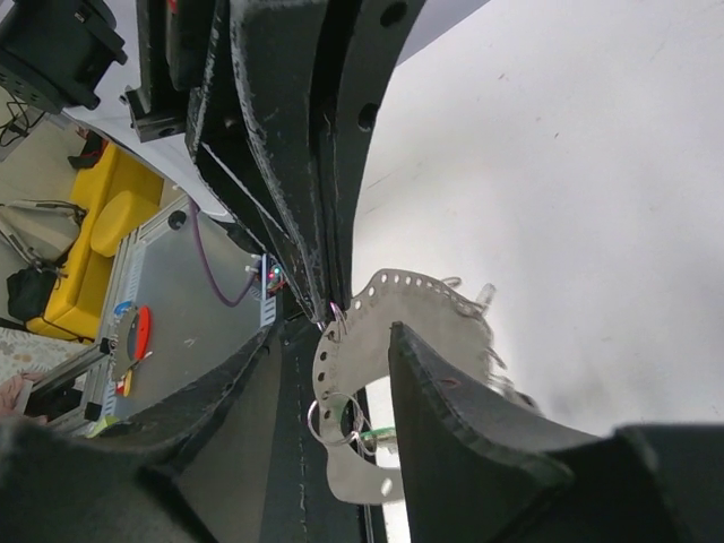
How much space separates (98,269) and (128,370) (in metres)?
1.867

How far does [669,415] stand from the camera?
0.350 m

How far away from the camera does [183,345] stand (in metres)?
0.744

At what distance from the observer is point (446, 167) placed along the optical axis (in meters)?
0.589

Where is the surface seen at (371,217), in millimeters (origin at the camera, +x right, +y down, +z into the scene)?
(11, -68, 626)

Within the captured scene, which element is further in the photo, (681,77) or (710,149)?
(681,77)

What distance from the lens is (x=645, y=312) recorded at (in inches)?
15.38

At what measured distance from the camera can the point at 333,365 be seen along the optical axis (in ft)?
0.647

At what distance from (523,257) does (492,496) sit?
1.469 feet

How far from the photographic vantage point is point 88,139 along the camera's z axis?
123.32 inches

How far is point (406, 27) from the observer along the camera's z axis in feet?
0.441

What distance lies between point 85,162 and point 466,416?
11.282 feet

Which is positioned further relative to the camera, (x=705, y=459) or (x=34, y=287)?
(x=34, y=287)

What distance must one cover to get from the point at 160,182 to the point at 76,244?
651 mm

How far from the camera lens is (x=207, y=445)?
0.064 meters

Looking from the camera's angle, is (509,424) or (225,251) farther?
(225,251)

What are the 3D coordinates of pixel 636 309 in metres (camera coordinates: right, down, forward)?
(0.217, 0.030, 0.395)

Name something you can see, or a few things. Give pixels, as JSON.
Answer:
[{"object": "keyring", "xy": [346, 350]}]
